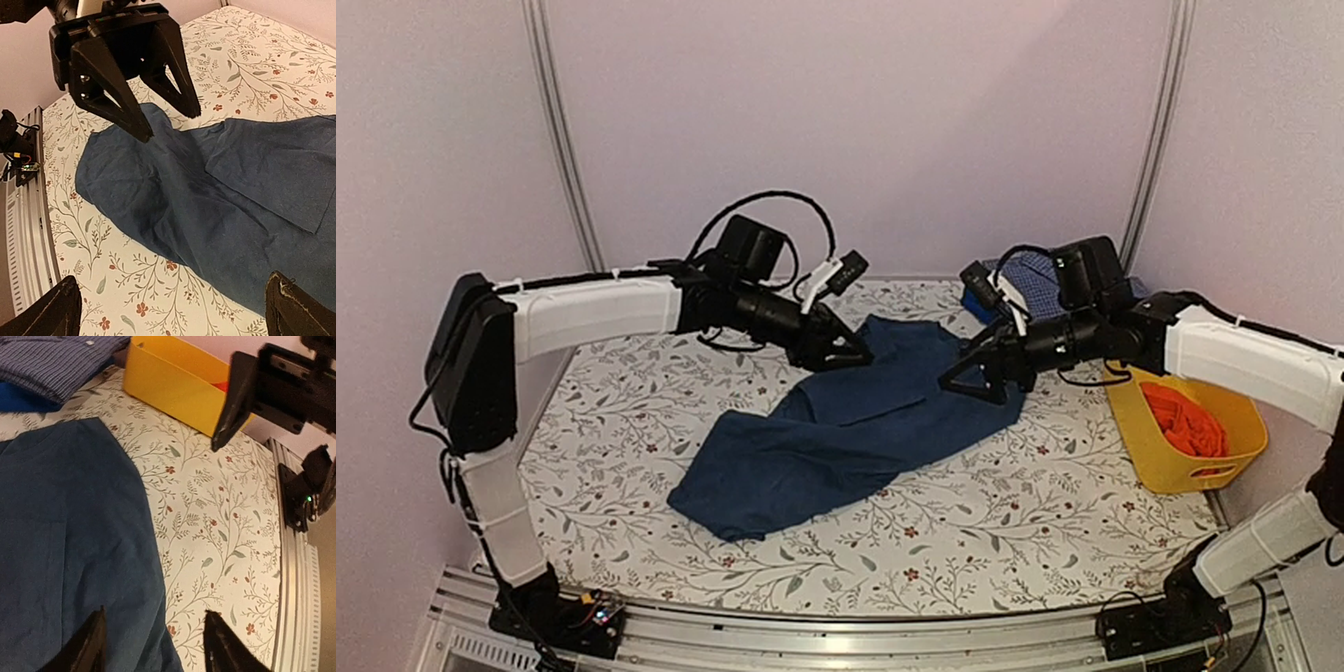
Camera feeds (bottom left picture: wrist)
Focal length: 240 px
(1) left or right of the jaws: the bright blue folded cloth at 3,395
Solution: Left
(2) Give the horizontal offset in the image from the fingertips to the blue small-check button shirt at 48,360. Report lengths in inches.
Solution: 7.1 in left
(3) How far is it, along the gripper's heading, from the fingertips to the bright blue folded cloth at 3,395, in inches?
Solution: 11.8 in
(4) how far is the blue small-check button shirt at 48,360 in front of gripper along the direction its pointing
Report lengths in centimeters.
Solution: 33.6 cm
